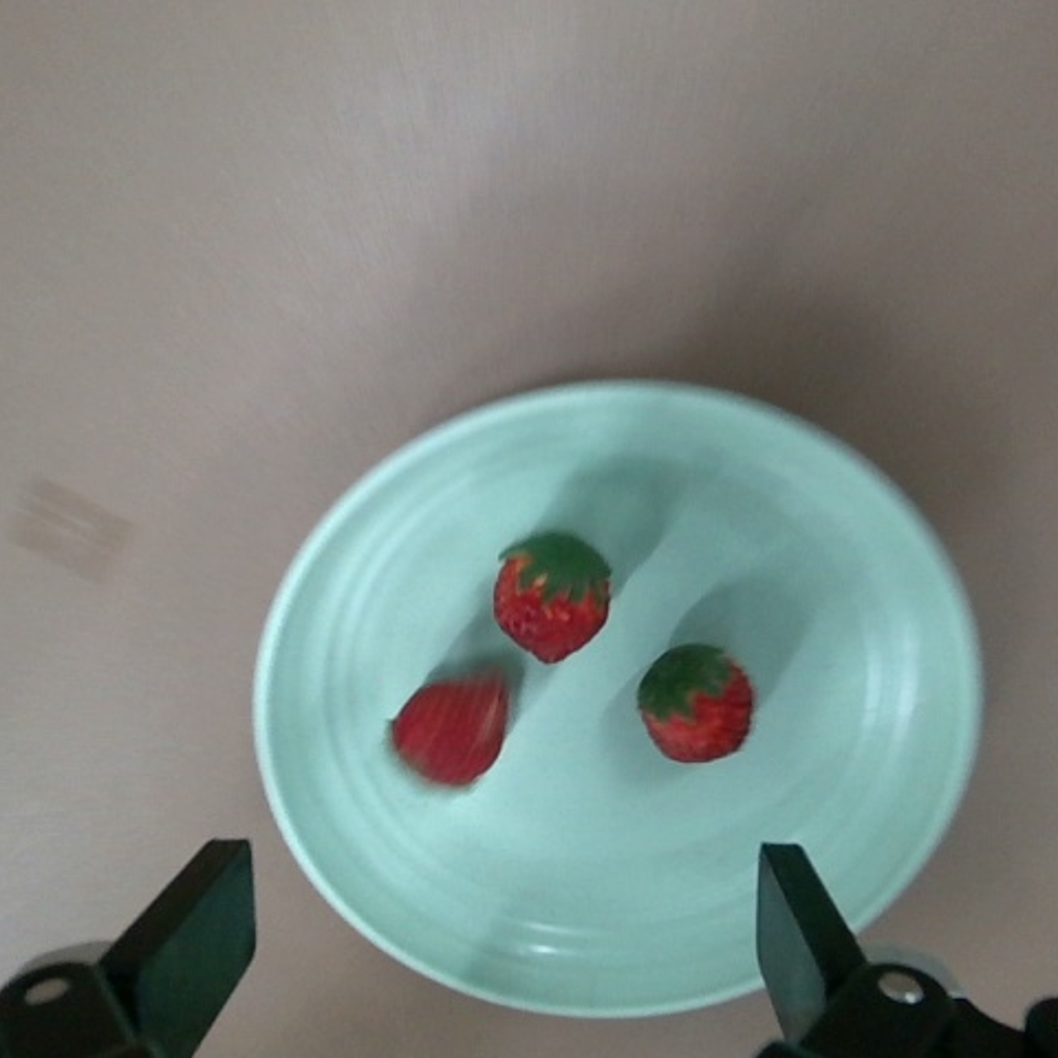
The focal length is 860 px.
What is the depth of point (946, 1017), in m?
0.099
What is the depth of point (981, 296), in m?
0.222
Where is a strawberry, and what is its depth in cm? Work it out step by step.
Position in the image: (552, 583)
Edges: (508, 549), (594, 635)
Span in pixels = sqrt((594 - 508)^2 + (635 - 549)^2) = 122 px
Real span ≈ 3.1 cm
Distance = focal length * real span / span in pixels = 860 * 3.1 / 122 = 21.9 cm
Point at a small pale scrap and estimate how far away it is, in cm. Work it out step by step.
Position in the image: (62, 527)
Edges: (22, 506), (117, 553)
Span in pixels = sqrt((117 - 22)^2 + (553 - 506)^2) = 106 px
Real span ≈ 2.8 cm
Distance = focal length * real span / span in pixels = 860 * 2.8 / 106 = 22.7 cm
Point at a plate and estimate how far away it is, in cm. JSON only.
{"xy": [583, 882], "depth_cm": 27.3}
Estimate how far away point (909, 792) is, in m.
0.246
